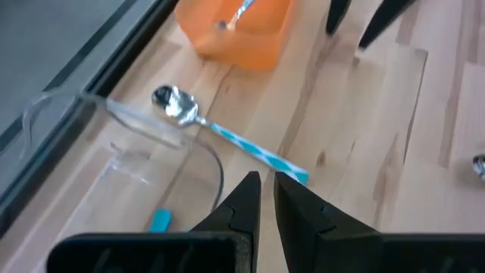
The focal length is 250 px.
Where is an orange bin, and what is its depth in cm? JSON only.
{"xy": [250, 38], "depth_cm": 26.2}
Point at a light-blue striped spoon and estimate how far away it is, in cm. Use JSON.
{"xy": [226, 136], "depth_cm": 27.4}
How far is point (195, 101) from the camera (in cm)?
29.8
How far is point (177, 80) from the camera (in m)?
0.320
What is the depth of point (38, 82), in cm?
138.7
